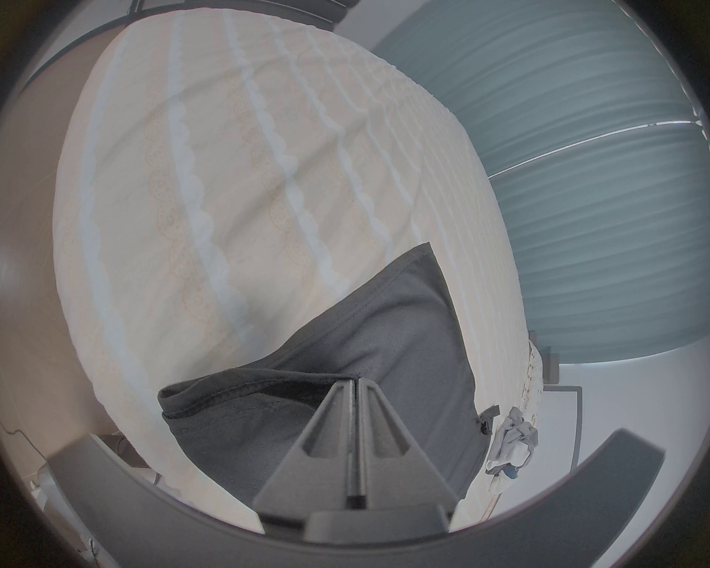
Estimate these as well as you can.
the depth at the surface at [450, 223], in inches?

12.7

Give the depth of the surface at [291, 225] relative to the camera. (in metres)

0.139

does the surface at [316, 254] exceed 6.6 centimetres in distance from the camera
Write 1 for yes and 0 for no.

1

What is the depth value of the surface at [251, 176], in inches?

4.7

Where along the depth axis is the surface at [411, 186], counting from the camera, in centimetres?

25.2

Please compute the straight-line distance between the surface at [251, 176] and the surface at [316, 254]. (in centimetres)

7.8

